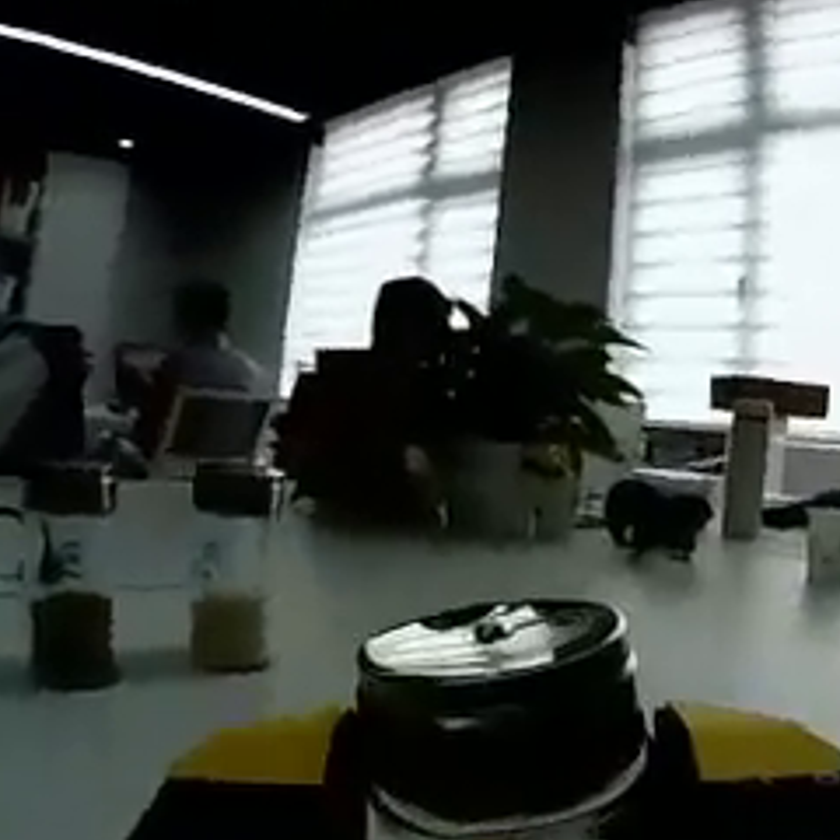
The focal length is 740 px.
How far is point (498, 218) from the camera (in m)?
3.268
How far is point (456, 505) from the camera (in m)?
0.998
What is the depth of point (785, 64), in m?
2.462
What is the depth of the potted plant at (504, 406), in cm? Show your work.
Physical span: about 21.8 cm
Endpoints: (448, 405), (602, 410)
Span in pixels = sqrt((602 - 448)^2 + (410 - 405)^2) = 154 px
Distance = focal length * physical span / span in pixels = 740 * 21.8 / 154 = 104.8 cm
